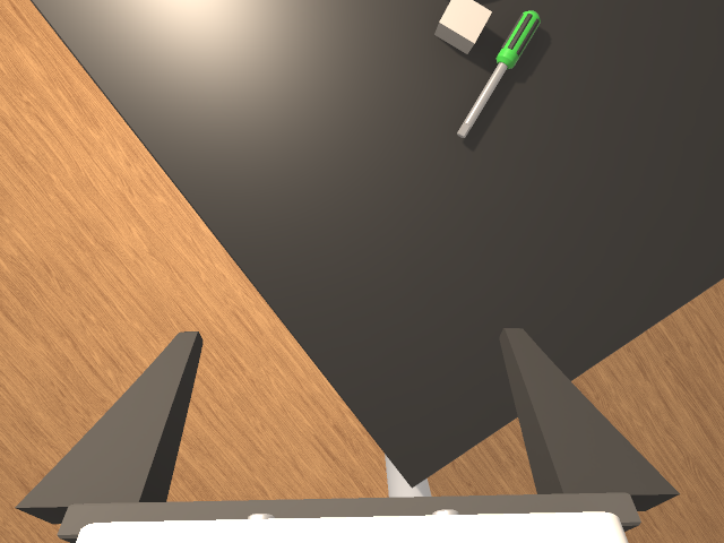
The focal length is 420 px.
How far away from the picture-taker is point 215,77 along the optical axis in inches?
13.74

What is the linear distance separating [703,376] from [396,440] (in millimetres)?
1076

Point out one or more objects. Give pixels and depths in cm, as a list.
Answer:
- screwdriver [505,62]: 33.5 cm
- block [463,24]: 32.3 cm

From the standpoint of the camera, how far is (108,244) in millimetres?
1016

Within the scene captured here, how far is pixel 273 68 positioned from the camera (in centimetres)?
34.8

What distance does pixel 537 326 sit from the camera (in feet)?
1.239

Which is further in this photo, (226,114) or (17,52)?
(17,52)

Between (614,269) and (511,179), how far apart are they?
12.4 cm

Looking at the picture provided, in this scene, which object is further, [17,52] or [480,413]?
[17,52]

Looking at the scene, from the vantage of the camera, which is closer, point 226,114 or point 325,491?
point 226,114

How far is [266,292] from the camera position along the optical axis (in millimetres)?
373

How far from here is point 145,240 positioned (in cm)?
101.4

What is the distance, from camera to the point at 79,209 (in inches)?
39.54

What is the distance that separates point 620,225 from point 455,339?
17.5 cm

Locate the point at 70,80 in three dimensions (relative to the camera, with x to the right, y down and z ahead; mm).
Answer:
(-674, -441, 965)

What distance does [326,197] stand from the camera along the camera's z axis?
0.362 meters

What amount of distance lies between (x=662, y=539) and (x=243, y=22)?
59.44 inches

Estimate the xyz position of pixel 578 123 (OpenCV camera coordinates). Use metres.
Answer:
(0.184, -0.125, 0.354)
